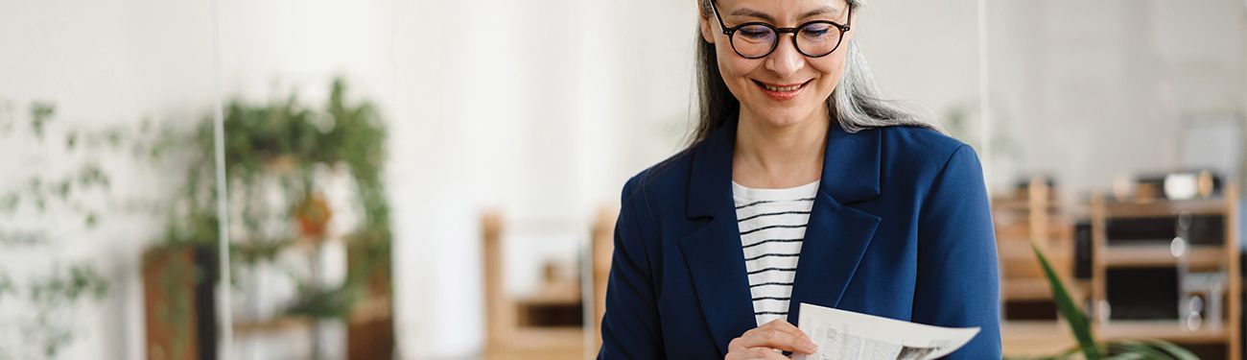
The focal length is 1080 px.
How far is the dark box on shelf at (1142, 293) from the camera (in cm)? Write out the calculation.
Edges: (1105, 293), (1179, 293)
Actual size ~ 22.9 cm
Apparent size = 1179 - 1105 = 74 px
Depth = focal length * actual size / apparent size = 1080 * 22.9 / 74 = 334.2 cm
